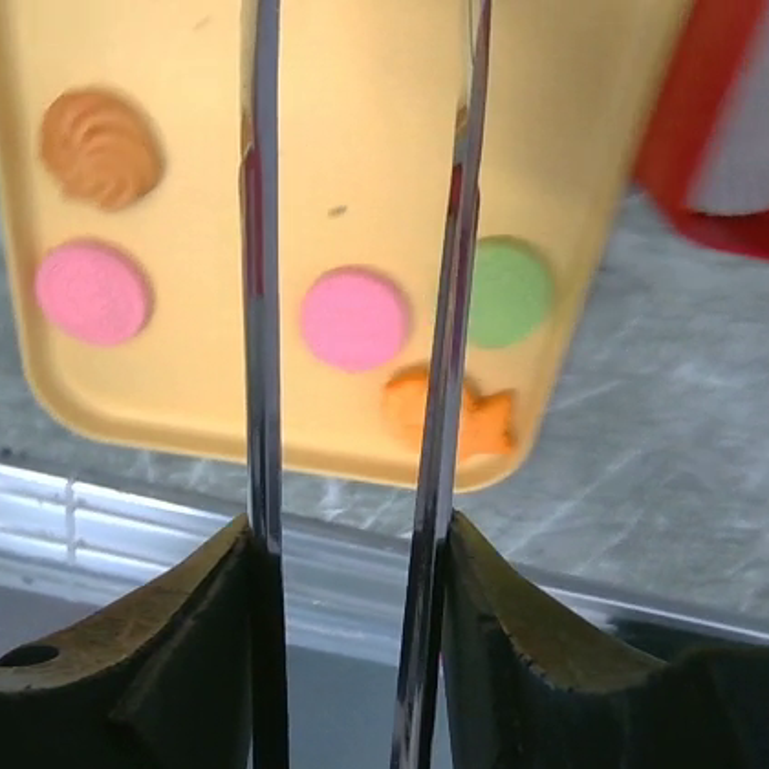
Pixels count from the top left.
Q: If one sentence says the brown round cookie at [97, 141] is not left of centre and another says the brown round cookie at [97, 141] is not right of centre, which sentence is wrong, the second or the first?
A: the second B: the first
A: B
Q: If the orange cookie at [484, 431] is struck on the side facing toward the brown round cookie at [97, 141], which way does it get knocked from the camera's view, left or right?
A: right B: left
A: A
